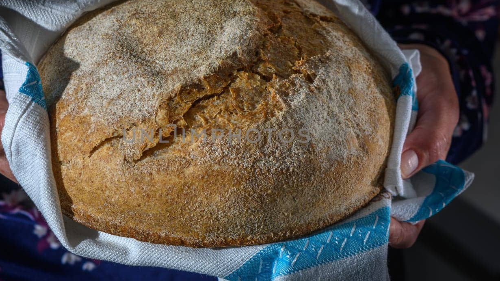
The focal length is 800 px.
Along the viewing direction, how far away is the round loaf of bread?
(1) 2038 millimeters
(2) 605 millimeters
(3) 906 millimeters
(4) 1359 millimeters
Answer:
(2) 605 millimeters
